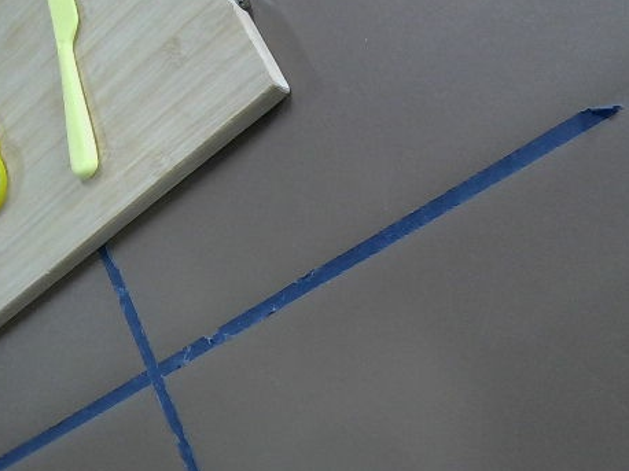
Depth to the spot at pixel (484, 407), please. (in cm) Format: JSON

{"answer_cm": 32.6}

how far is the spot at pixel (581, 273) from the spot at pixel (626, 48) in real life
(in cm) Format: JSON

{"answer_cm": 11.3}

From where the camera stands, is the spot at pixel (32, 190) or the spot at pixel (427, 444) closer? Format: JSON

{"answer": "spot at pixel (427, 444)"}

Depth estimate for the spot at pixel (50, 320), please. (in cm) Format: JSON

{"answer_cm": 46.9}

